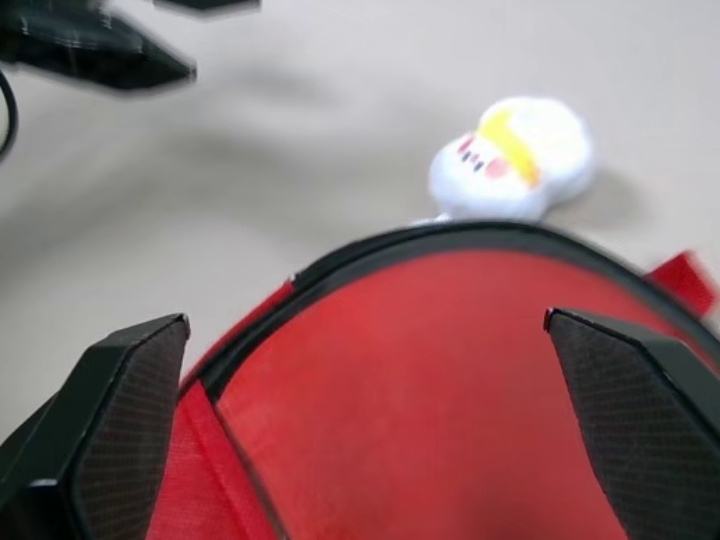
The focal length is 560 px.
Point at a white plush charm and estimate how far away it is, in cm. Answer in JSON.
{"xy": [526, 159], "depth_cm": 23.0}
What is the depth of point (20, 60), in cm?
22.6
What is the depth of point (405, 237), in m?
0.229
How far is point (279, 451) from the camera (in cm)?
18.3
